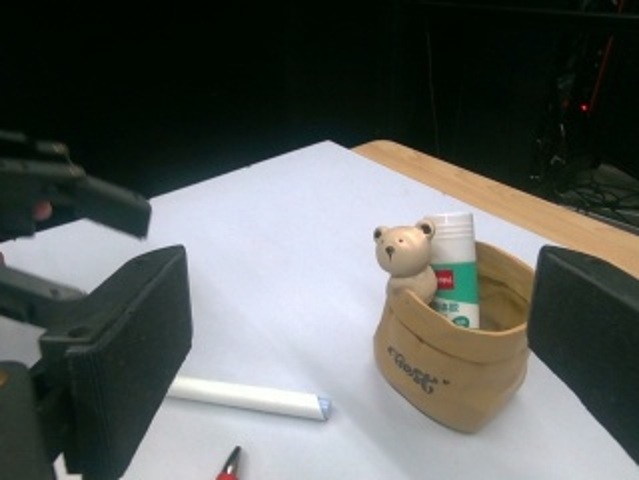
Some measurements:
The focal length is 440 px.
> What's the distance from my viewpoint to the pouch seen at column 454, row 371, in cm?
20.8 cm
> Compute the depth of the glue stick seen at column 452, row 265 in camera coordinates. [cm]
22.4 cm
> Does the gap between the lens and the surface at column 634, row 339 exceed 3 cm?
yes
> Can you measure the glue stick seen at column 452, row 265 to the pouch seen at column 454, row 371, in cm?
5.2 cm
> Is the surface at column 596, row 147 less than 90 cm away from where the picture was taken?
no
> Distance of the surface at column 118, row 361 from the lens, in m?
0.065 m
